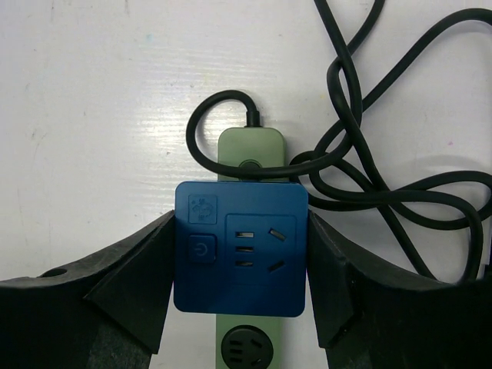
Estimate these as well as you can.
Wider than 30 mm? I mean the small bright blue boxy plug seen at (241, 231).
yes
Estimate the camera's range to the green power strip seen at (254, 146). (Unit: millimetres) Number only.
192
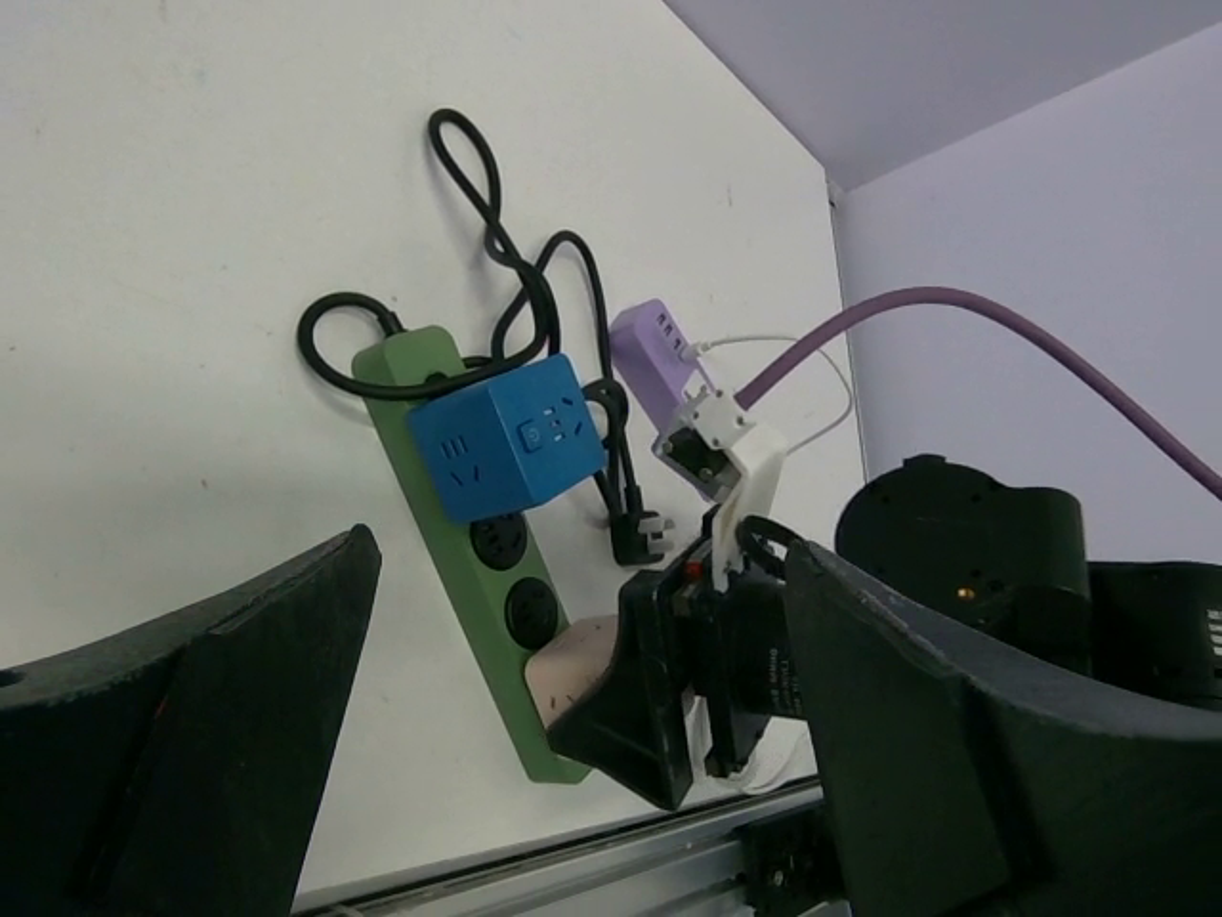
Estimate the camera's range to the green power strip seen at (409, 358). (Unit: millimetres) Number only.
361
